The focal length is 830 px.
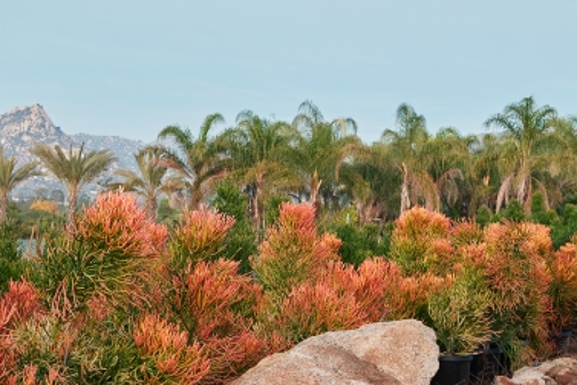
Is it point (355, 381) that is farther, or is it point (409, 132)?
point (409, 132)

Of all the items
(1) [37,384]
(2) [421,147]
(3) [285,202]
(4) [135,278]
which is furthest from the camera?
(2) [421,147]

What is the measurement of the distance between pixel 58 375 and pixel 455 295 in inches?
181

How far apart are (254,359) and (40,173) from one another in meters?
35.5

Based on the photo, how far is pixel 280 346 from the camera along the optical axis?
258 inches

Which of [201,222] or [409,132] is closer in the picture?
[201,222]

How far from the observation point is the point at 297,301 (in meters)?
7.00

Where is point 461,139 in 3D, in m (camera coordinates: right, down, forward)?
(8.79, -2.65, 42.36)

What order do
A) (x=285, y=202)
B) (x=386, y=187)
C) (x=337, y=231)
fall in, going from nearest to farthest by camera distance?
(x=285, y=202) → (x=337, y=231) → (x=386, y=187)

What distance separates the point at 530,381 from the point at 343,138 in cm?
2643

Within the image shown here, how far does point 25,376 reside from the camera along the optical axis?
181 inches

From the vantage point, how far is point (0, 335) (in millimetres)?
5061

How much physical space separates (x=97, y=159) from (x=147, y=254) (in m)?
31.1

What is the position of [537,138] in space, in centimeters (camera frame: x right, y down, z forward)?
(1101, -237, 3675)

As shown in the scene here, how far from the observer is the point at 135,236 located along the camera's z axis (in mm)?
5308

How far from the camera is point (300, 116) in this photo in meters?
33.9

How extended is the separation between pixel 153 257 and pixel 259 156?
26042 mm

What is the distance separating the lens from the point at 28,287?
595cm

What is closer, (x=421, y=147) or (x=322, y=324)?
(x=322, y=324)

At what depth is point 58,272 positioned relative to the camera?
5.41m

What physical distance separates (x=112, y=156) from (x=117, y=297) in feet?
104

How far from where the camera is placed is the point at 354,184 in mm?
37147

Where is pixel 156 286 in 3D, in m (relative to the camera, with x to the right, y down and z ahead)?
(-0.98, 0.70, 6.14)
